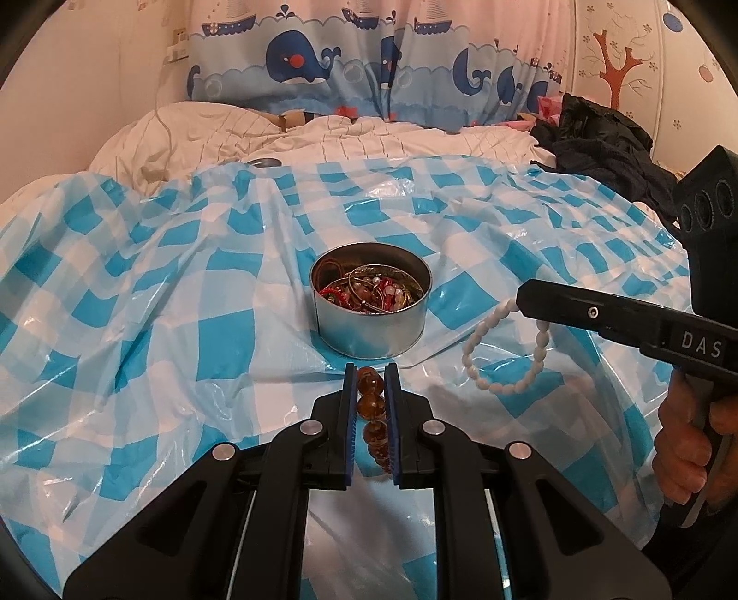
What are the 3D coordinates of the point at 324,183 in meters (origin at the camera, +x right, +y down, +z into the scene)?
(-0.083, -0.228, 0.520)

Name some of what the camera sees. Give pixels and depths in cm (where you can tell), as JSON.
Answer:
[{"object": "upright open round tin", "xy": [371, 323], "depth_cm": 19.5}, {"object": "dangling white oval-bead bracelet", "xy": [502, 353]}, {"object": "amber bead bracelet", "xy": [371, 417]}]

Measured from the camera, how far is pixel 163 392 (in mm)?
162

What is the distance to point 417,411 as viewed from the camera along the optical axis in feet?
0.294

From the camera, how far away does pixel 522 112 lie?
103.8 centimetres

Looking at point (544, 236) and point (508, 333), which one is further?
point (544, 236)

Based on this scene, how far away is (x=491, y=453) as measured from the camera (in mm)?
69

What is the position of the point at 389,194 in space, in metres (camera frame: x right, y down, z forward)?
(0.038, -0.171, 0.436)

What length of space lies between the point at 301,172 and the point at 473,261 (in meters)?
0.437

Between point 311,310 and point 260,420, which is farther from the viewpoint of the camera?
point 311,310

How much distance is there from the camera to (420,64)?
30.23 inches

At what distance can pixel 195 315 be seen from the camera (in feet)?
0.720

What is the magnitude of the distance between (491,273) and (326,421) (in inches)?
9.59

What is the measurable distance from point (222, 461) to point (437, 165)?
2.050 ft

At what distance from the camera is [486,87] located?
2.823 feet

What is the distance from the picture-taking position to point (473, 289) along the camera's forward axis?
0.845ft

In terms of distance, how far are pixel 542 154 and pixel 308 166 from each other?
2.617 feet

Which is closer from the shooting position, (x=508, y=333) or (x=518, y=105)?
(x=508, y=333)
